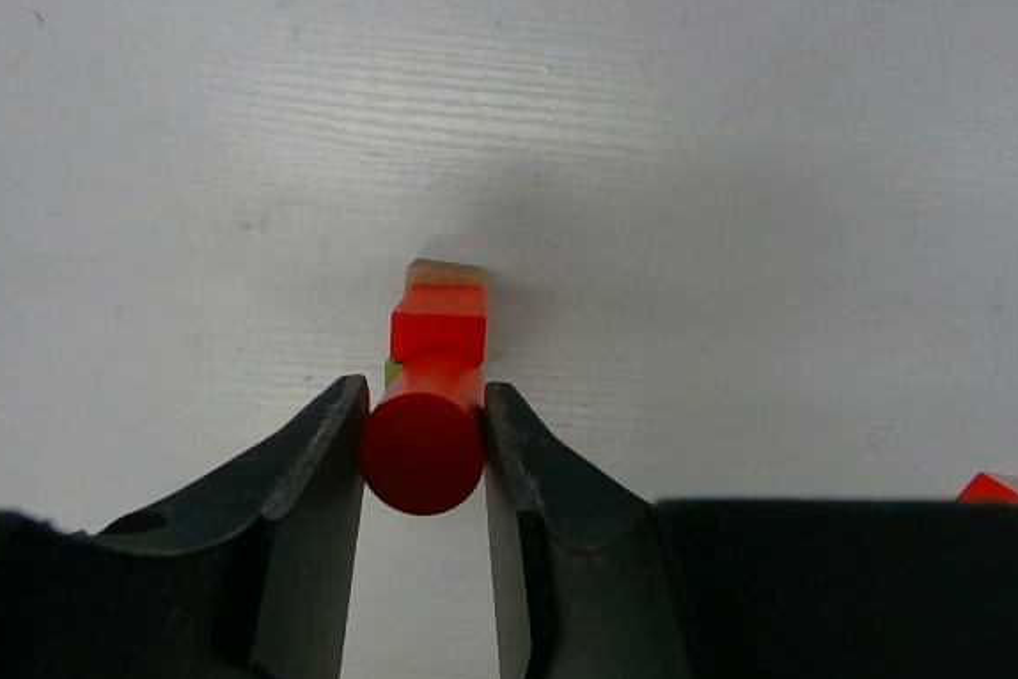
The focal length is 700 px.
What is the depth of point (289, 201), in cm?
24.7
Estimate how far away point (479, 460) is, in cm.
13.3
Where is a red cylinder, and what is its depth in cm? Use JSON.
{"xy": [421, 442], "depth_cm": 13.3}
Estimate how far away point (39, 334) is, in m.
0.264
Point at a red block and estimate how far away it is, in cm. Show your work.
Pixel: (437, 318)
Edge pixels: (393, 321), (485, 326)
Apparent size = sqrt((485 - 393)^2 + (326 - 321)^2) = 92 px
Actual size: about 2.3 cm
Distance = focal length * actual size / apparent size = 700 * 2.3 / 92 = 17.5 cm
